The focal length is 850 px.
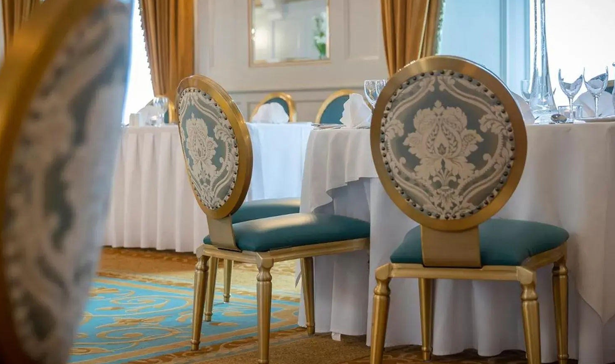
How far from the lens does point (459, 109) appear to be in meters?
2.41

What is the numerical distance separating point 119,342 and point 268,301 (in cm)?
80

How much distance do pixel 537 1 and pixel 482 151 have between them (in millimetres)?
1032

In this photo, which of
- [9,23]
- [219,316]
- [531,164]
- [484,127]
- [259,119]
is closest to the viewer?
[484,127]

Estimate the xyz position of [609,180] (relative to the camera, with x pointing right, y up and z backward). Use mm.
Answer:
(961, 5, -2695)

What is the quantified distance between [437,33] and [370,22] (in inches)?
26.5

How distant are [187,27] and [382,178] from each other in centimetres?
595

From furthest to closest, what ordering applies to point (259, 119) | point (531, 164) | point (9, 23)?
point (9, 23) > point (259, 119) > point (531, 164)

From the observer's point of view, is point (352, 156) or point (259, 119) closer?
point (352, 156)

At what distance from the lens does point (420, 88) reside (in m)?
2.46

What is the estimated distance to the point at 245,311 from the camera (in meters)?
3.90

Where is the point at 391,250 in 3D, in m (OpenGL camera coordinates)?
(0.30, -0.24, -3.03)

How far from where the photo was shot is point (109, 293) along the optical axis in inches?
170

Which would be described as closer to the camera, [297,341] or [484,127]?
[484,127]

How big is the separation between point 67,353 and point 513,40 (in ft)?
20.0

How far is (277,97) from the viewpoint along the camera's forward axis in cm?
679

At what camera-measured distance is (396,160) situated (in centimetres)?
256

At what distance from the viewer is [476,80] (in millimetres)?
2361

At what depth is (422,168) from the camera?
8.22ft

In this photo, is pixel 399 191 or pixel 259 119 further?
pixel 259 119

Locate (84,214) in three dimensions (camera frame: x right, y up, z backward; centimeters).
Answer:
(-22, -3, -83)

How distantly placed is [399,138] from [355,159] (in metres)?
0.54

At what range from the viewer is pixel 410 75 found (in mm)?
2458
